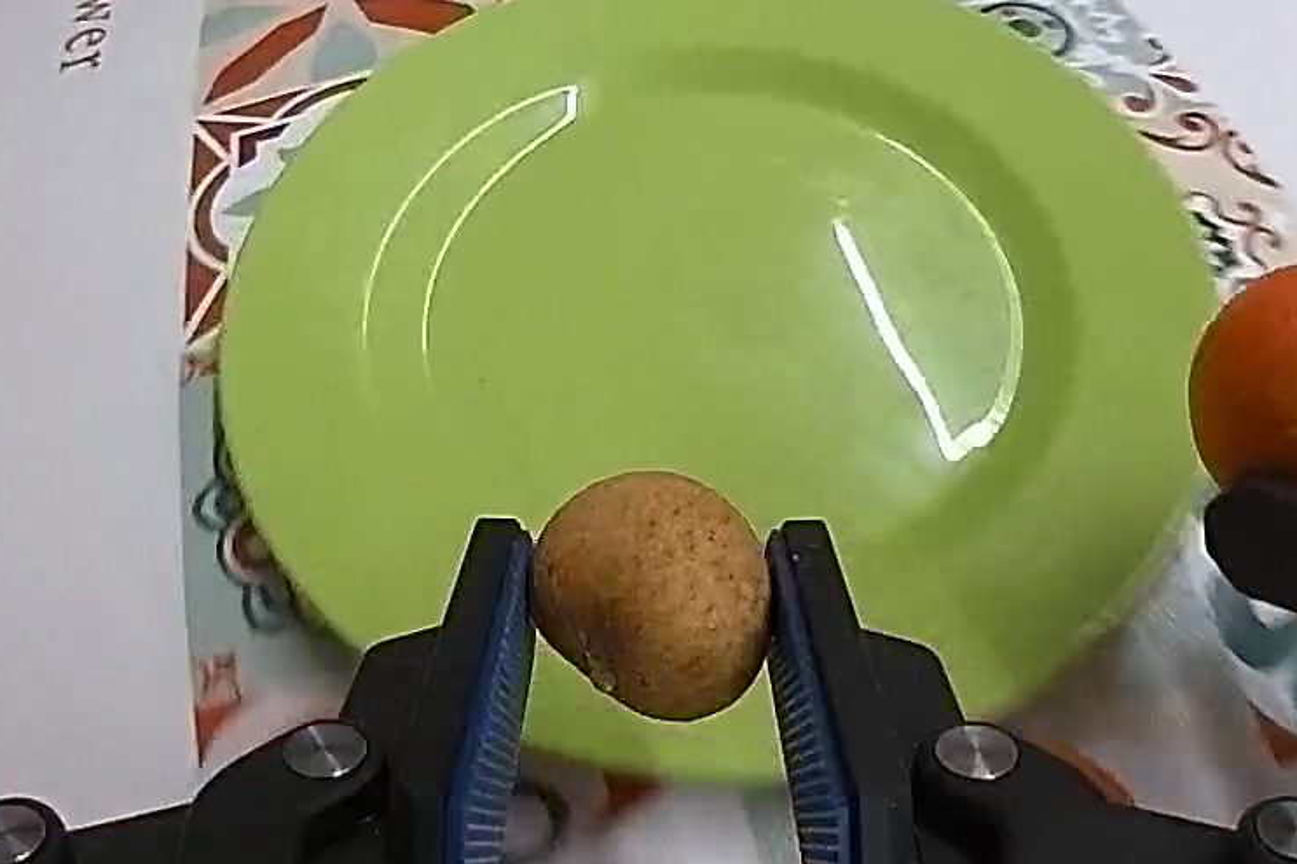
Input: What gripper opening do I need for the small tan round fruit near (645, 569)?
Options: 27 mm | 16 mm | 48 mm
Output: 27 mm
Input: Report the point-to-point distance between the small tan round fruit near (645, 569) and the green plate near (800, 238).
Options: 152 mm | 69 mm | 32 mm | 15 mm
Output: 152 mm
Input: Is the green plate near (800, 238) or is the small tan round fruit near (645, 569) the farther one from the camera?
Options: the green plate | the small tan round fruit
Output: the green plate
